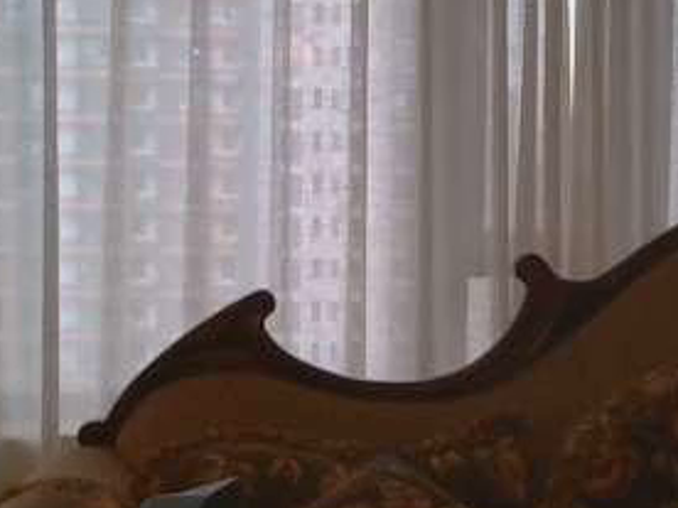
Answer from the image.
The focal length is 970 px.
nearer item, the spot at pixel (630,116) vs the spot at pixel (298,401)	spot at pixel (298,401)
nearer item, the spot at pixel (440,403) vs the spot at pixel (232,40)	spot at pixel (440,403)
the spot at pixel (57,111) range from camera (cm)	246
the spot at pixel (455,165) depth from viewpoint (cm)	253
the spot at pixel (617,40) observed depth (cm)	258
